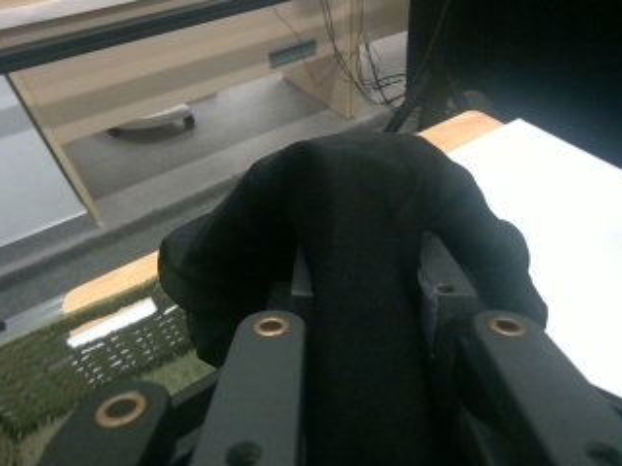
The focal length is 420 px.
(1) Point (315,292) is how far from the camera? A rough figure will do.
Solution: roughly 84 millimeters
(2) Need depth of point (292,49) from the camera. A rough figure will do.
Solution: roughly 1686 millimeters
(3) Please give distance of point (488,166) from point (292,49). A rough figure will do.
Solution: roughly 1241 millimeters
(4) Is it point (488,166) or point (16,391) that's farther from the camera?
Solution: point (488,166)
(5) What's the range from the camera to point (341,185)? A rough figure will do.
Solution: roughly 94 millimeters
